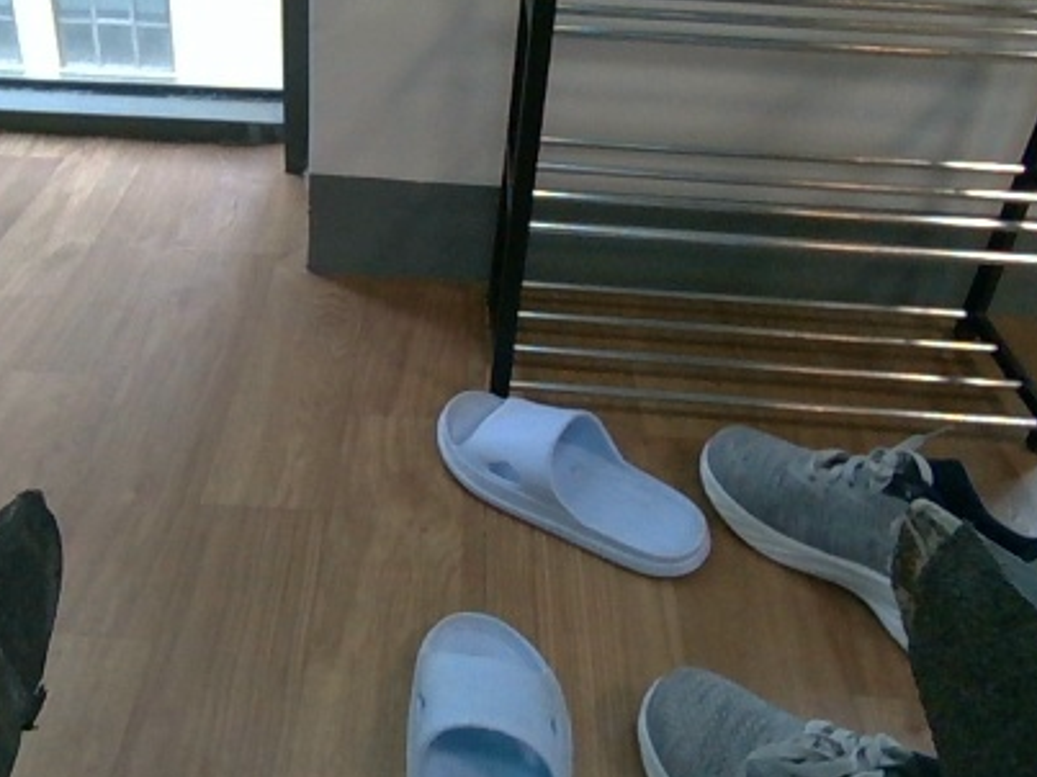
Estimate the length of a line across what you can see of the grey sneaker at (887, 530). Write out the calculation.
Real size: about 11.3 cm
Edges: (850, 587), (934, 460)
Size in pixels = sqrt((934 - 850)^2 + (587 - 460)^2) = 152 px
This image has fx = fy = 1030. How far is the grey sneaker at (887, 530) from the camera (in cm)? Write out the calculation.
Distance from the camera = focal length * real size / size in pixels = 1030 * 11.3 / 152 = 76.6 cm
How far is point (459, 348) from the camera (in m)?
0.986
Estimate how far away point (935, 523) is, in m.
0.093
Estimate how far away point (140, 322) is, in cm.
103.3
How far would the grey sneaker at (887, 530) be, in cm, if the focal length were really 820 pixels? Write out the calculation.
Distance from the camera = focal length * real size / size in pixels = 820 * 11.3 / 152 = 61.0 cm
